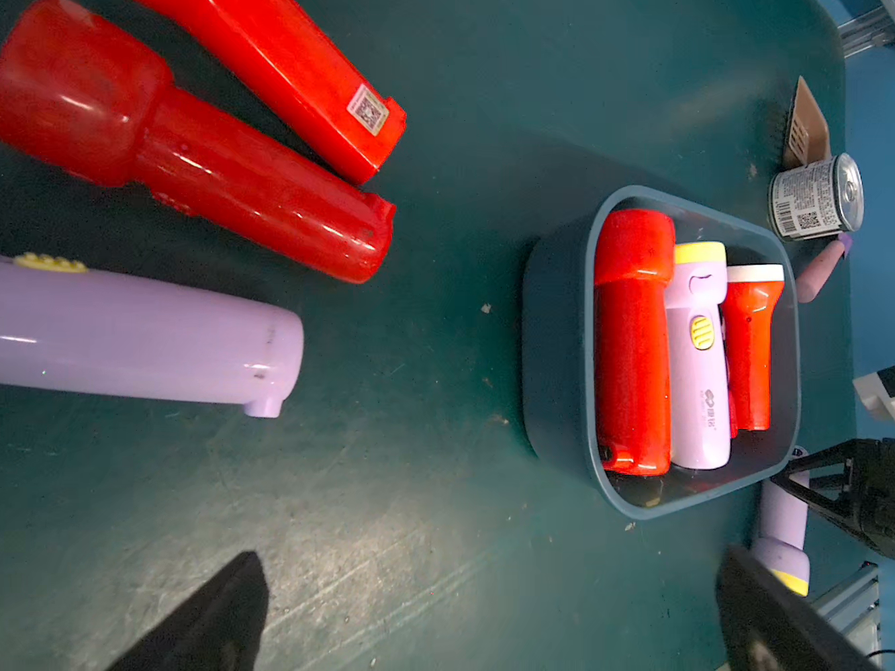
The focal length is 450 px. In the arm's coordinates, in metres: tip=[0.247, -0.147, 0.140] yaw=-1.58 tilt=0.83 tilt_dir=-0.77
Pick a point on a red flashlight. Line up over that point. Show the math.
Red flashlight: at (88, 107)
Going straight down, the gripper lands at: (315, 437)
Error right in the picture ≈ -0.077 m
Error up in the picture ≈ 0.102 m
Picture right, in the arm's axes = (cos(yaw), sin(yaw)) = (cos(-1.58), sin(-1.58)) = (-0.009, -1.000)
Picture up, in the arm's axes = (-sin(yaw), cos(yaw)) = (1.000, -0.009)
Move = error right × picture right + error up × picture up = -0.077 × (-0.009, -1.000) + 0.102 × (1.000, -0.009) = (0.103, 0.076) m
New position = tip + move = (0.247, -0.147) + (0.103, 0.076) = (0.350, -0.071) m
Distance to move = √(0.103² + 0.076²) = 0.128 m
Lined up to begin with (within 0.02 m)? 0.128 ≥ 0.02, so no
